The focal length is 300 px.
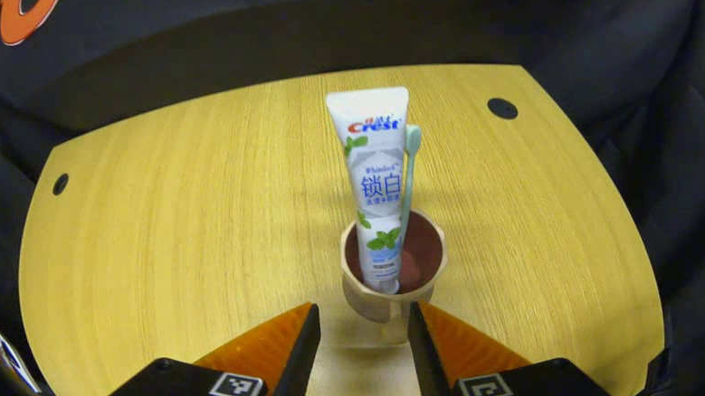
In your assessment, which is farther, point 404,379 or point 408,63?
point 408,63

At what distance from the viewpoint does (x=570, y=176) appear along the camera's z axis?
35.8 centimetres

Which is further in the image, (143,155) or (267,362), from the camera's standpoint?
(143,155)

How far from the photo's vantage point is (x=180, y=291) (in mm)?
295

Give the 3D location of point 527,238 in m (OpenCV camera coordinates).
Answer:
(0.219, 0.059, 0.315)

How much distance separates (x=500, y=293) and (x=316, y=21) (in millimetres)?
461

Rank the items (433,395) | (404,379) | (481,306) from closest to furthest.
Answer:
(433,395)
(404,379)
(481,306)

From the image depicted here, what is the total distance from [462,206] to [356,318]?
199mm

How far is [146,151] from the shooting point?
1.361ft

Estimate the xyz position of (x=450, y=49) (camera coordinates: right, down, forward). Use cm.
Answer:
(15.8, -28.1, 40.2)

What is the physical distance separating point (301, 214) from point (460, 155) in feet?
0.77

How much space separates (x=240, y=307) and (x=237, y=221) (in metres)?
0.12

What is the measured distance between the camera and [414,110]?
1.413 ft

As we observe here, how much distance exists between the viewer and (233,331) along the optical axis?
27.4 cm

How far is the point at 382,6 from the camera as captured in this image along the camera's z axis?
0.32 metres

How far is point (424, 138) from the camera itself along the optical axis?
0.40 m

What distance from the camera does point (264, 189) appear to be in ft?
1.20

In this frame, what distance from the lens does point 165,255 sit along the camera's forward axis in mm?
319

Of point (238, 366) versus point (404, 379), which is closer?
point (238, 366)

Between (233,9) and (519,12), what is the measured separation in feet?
1.43

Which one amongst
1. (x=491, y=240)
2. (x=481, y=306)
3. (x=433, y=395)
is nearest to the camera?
(x=433, y=395)

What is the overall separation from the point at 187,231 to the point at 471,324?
368 millimetres

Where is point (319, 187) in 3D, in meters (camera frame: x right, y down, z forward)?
(-0.041, -0.015, 0.364)
